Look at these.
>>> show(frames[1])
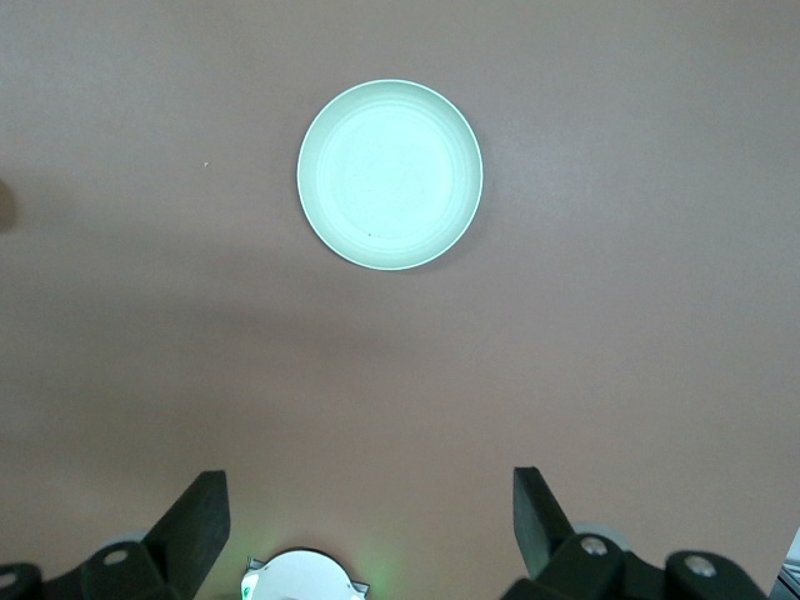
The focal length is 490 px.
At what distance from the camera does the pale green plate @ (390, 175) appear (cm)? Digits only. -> 60.4
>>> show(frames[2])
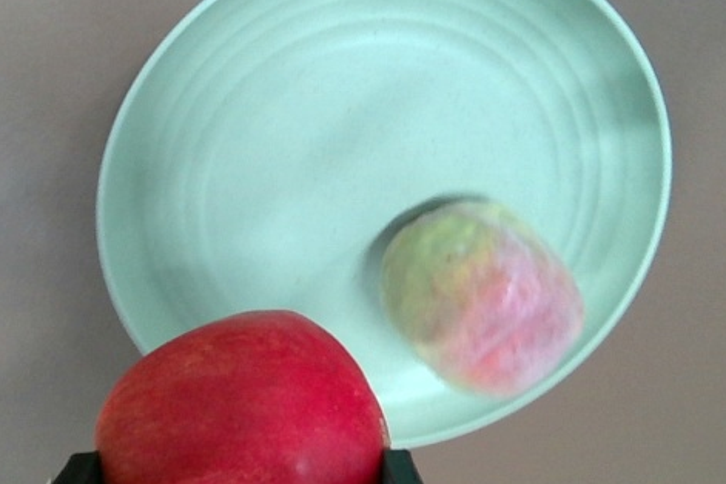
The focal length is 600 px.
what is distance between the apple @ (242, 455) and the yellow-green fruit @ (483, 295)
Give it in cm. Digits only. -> 12.7
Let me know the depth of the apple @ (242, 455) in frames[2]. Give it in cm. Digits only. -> 13.2
